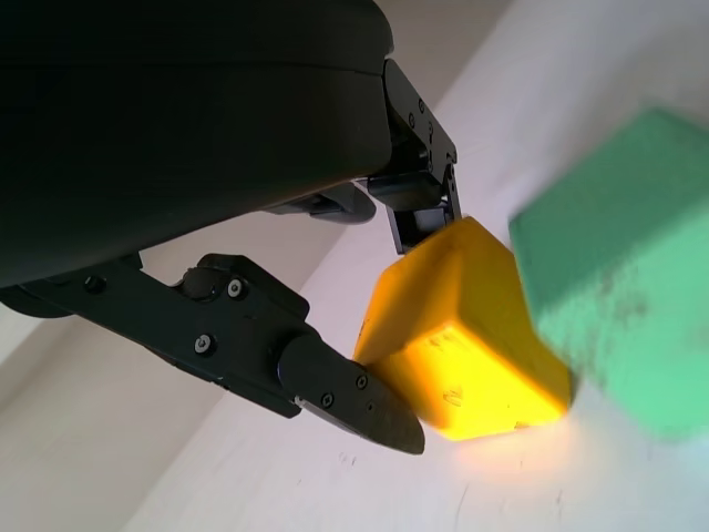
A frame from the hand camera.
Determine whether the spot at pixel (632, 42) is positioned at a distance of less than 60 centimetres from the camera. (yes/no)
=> Yes.
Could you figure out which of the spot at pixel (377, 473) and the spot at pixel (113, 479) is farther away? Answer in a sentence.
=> It would be the spot at pixel (113, 479).
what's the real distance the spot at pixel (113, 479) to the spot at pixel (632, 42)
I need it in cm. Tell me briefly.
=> Roughly 63.0 centimetres in a straight line.
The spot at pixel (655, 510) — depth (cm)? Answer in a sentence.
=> It's 10.0 centimetres away.
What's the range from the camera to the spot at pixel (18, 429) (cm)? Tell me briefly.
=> Roughly 47.7 centimetres from the viewpoint.
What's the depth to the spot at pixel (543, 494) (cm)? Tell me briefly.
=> Depth: 12.4 centimetres.
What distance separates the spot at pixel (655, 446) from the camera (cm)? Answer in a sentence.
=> It's about 10.8 centimetres away.
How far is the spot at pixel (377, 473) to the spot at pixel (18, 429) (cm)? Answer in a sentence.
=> I get 48.7 centimetres.
